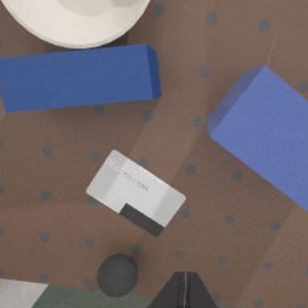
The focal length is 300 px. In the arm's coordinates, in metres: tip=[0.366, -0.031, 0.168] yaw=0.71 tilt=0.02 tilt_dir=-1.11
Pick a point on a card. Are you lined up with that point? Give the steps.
Card: at (135, 193)
Going straight down, the gripper lands at: (194, 162)
Gap right in the image ≈ -0.058 m
Gap up in the image ≈ -0.032 m
Image right, in the arm's axes = (cos(yaw), sin(yaw)) = (cos(0.71), sin(0.71)) = (0.758, 0.652)
Image up, in the arm's axes = (-sin(yaw), cos(yaw)) = (-0.652, 0.758)
Move = gap right · image right + gap up · image up = -0.058 · (0.758, 0.652) + (-0.032) · (-0.652, 0.758) = (-0.023, -0.062) m
Goal = tip + move = (0.366, -0.031) + (-0.023, -0.062) = (0.343, -0.093) m
Distance to move = √((-0.023)² + (-0.062)²) = 0.066 m
Lined up (within 0.02 m)? 0.066 ≥ 0.02, so no
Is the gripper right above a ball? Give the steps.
Ball: at (117, 275)
Going straight down, the gripper lands at: (194, 162)
Gap right in the image ≈ -0.071 m
Gap up in the image ≈ -0.099 m
Image right, in the arm's axes = (cos(yaw), sin(yaw)) = (cos(0.71), sin(0.71)) = (0.758, 0.652)
Image up, in the arm's axes = (-sin(yaw), cos(yaw)) = (-0.652, 0.758)
Move = gap right · image right + gap up · image up = -0.071 · (0.758, 0.652) + (-0.099) · (-0.652, 0.758) = (0.011, -0.121) m
Goal = tip + move = (0.366, -0.031) + (0.011, -0.121) = (0.377, -0.152) m
Distance to move = √(0.011² + (-0.121)²) = 0.121 m
Lined up (within 0.02 m)? 0.121 ≥ 0.02, so no
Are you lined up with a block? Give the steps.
Block: at (293, 144)
Going straight down, the gripper lands at: (194, 162)
Gap right in the image ≈ 0.066 m
Gap up in the image ≈ 0.035 m
Image right, in the arm's axes = (cos(yaw), sin(yaw)) = (cos(0.71), sin(0.71)) = (0.758, 0.652)
Image up, in the arm's axes = (-sin(yaw), cos(yaw)) = (-0.652, 0.758)
Move = gap right · image right + gap up · image up = 0.066 · (0.758, 0.652) + 0.035 · (-0.652, 0.758) = (0.027, 0.070) m
Goal = tip + move = (0.366, -0.031) + (0.027, 0.070) = (0.393, 0.039) m
Distance to move = √(0.027² + 0.070²) = 0.075 m
Lined up (within 0.02 m)? 0.075 ≥ 0.02, so no
